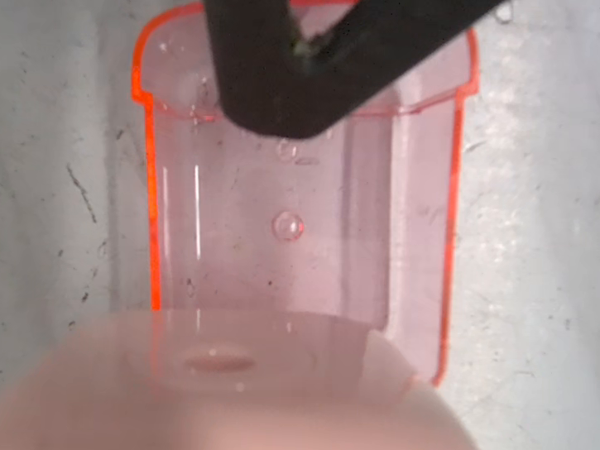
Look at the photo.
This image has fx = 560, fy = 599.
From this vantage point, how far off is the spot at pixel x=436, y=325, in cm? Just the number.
12.4
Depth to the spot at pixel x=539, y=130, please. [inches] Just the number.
5.0
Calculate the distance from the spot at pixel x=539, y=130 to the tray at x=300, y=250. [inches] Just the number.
2.1
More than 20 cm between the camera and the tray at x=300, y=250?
no
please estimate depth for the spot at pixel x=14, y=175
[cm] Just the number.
11.4
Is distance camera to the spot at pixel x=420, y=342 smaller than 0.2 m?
yes
